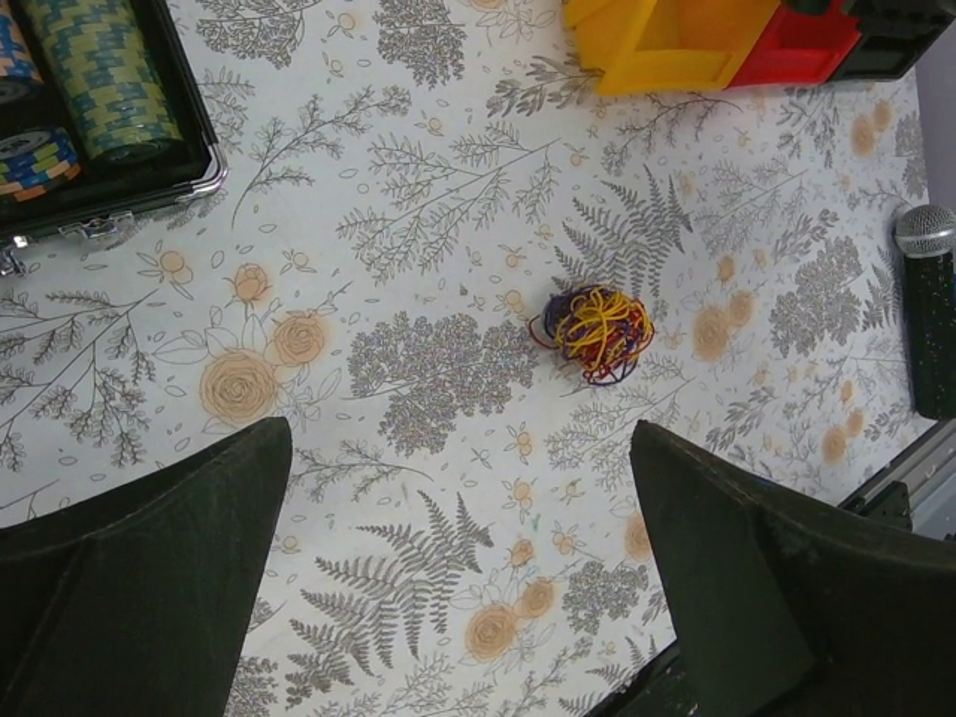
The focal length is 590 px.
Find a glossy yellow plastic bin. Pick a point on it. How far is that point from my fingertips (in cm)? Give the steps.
Where the fingertips would meet: at (460, 435), depth ≈ 14.9 cm
Glossy yellow plastic bin: at (705, 41), depth ≈ 41.7 cm
Ahead = object depth − fingertip depth = 41.7 − 14.9 = 26.8 cm
Right of the fingertips ≈ 17.4 cm
Down from the fingertips ≈ -25.0 cm
Distance = √(ahead² + right² + down²) = √(26.8² + 17.4² + (-25.0)²) = 40.6 cm
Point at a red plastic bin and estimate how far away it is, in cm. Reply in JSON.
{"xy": [801, 48], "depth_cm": 47.5}
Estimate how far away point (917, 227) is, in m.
0.575
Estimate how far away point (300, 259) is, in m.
0.321
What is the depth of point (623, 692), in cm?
48.9
